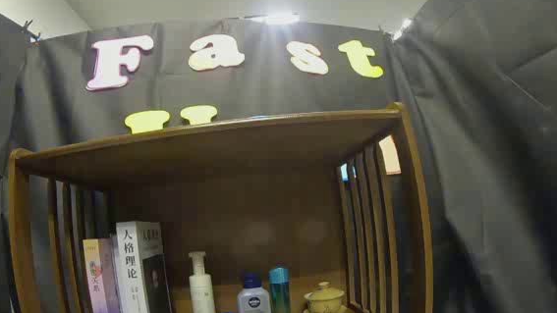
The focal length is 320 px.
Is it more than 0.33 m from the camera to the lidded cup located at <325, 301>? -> Yep.
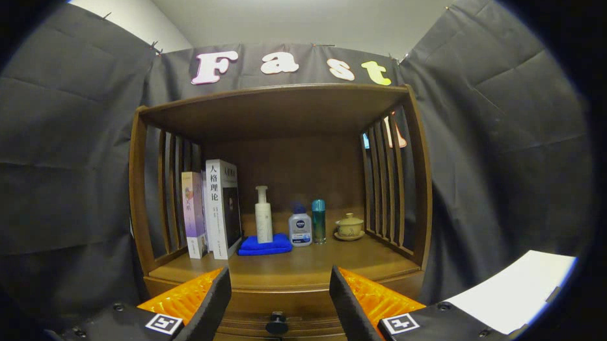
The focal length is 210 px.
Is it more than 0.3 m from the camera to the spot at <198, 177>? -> Yep.
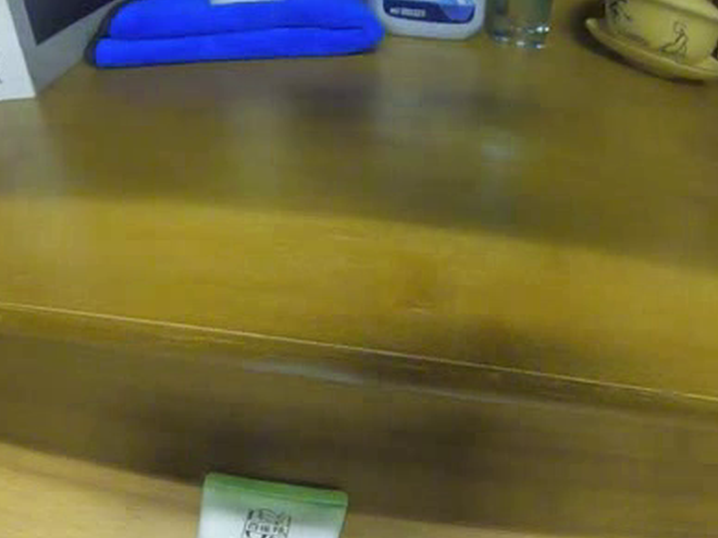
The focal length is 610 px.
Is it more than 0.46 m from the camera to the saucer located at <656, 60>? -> Nope.
